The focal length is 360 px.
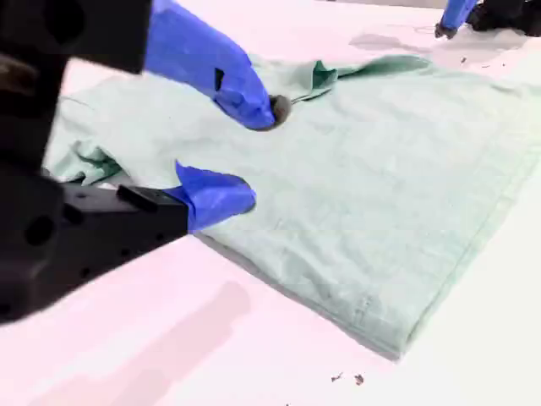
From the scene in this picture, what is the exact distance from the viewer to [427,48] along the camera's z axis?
0.977 ft
